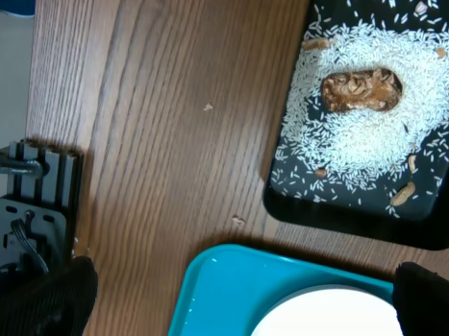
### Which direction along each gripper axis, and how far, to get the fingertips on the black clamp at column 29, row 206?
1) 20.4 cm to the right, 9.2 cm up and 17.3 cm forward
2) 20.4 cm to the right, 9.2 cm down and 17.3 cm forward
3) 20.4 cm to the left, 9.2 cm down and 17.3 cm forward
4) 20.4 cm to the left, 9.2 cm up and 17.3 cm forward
3) 20.4 cm to the left, 9.2 cm down and 17.3 cm forward

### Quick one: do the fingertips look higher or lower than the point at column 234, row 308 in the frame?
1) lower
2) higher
2) higher

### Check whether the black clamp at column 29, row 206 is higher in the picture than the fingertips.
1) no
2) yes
2) yes

